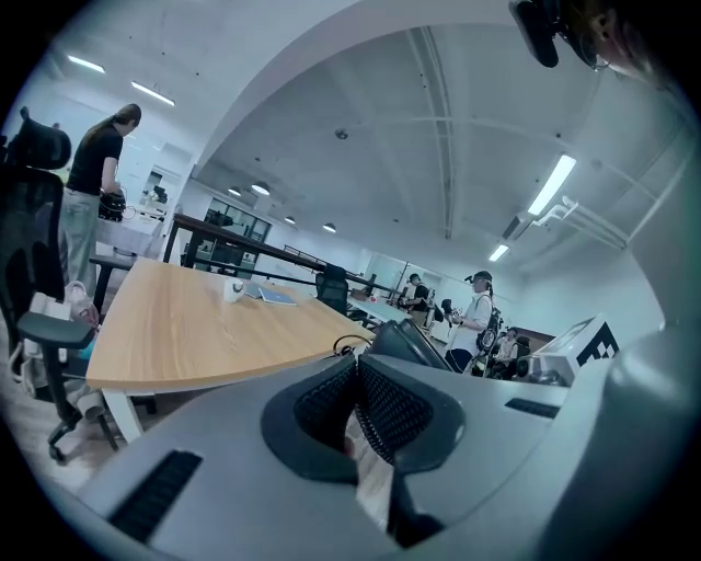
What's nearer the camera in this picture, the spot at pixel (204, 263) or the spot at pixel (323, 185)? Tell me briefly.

It looks like the spot at pixel (204, 263) is nearer.

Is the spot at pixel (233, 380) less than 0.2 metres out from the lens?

No.

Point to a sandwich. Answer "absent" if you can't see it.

absent

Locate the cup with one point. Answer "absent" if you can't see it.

(234, 288)

